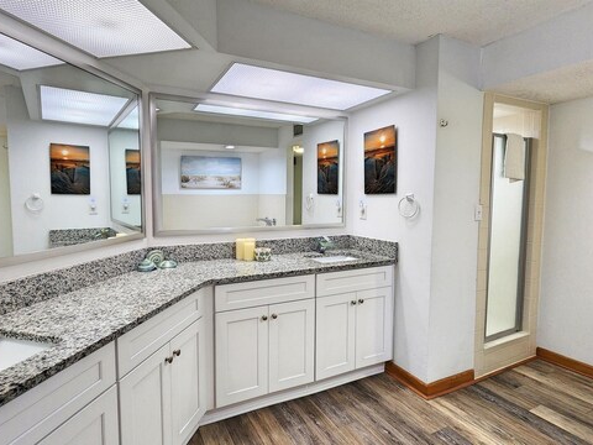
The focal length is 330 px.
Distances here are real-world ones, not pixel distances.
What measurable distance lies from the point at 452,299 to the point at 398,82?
5.11 feet

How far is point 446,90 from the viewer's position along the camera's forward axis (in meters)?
2.21

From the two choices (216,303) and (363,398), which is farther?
(363,398)

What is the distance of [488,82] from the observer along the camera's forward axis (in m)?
2.33

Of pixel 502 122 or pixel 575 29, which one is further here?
pixel 502 122

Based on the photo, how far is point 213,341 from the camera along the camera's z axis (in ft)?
6.17

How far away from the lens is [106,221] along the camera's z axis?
5.86ft

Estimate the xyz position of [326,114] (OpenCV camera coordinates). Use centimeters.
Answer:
(25, -91, 275)

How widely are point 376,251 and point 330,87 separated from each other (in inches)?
51.1

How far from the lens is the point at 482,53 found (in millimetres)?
2352

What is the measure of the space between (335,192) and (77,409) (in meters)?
2.31

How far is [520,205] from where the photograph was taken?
111 inches

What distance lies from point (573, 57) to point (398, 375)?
2.31m

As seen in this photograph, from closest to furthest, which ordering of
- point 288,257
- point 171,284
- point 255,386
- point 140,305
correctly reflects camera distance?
1. point 140,305
2. point 171,284
3. point 255,386
4. point 288,257

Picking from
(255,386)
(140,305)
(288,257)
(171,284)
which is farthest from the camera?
(288,257)

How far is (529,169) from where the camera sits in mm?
2802

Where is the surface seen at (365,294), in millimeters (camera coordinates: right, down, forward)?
(491, 523, 2389)

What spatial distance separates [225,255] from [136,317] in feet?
3.78

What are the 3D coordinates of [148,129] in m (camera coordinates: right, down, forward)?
(-0.97, -0.61, 2.07)

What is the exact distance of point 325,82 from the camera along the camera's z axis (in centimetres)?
211

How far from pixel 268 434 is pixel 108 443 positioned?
1020 millimetres

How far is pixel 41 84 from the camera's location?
4.61 feet
